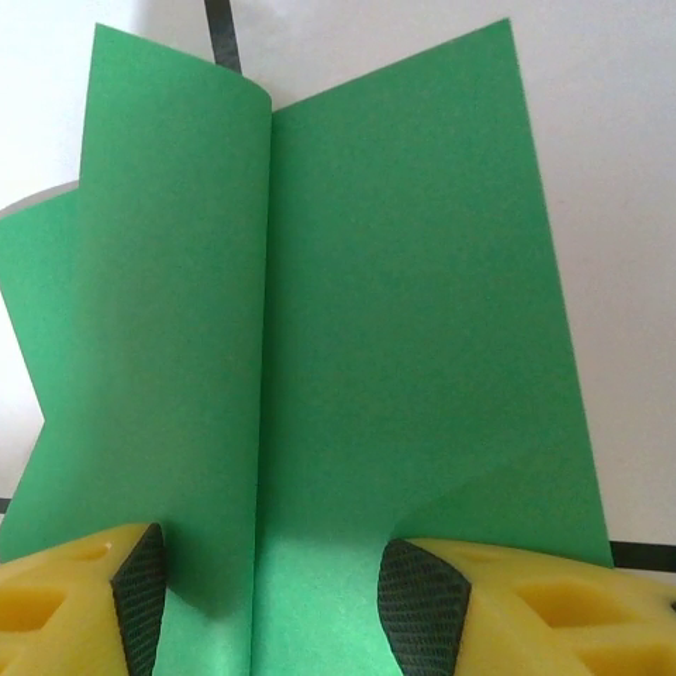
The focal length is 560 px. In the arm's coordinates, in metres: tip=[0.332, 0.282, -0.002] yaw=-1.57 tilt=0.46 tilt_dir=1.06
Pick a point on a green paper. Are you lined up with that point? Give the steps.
Green paper: at (476, 372)
Where the gripper would land: (289, 549)
Gap right in the image ≈ 0.028 m
Gap up in the image ≈ 0.035 m
Image right, in the arm's axes = (cos(yaw), sin(yaw)) = (cos(-1.57), sin(-1.57)) = (0.001, -1.000)
Image up, in the arm's axes = (-sin(yaw), cos(yaw)) = (1.000, 0.001)
Move = gap right × image right + gap up × image up = 0.028 × (0.001, -1.000) + 0.035 × (1.000, 0.001) = (0.035, -0.028) m
New position = tip + move = (0.332, 0.282) + (0.035, -0.028) = (0.367, 0.254) m
Distance to move = √(0.035² + (-0.028)²) = 0.045 m
Lined up (within 0.02 m)? 0.045 ≥ 0.02, so no
